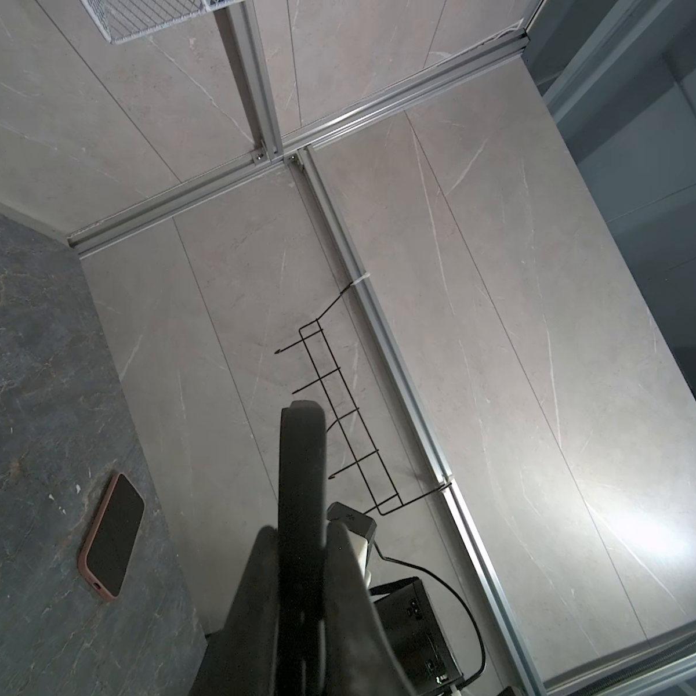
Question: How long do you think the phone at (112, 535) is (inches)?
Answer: About 5.9 inches, I think.

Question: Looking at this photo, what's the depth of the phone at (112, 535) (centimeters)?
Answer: I'd estimate 51.7 centimeters.

